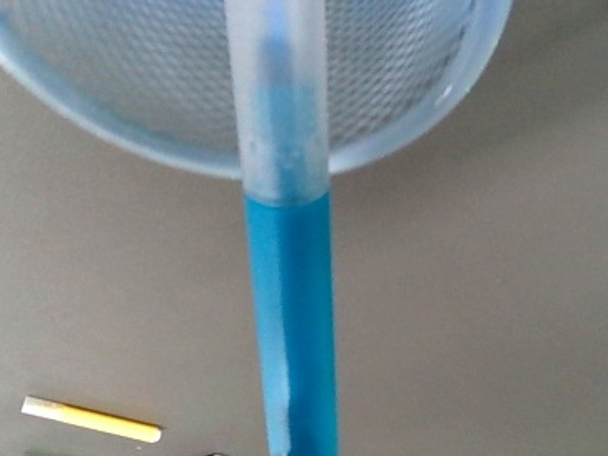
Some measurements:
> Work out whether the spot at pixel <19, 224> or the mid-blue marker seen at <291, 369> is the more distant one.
the spot at pixel <19, 224>
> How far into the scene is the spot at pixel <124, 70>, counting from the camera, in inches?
about 5.5 in
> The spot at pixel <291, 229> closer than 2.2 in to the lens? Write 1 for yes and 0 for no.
0
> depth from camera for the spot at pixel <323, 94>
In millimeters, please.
about 114 mm
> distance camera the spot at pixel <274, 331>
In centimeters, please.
about 13.0 cm
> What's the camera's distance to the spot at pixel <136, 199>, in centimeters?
about 32.5 cm
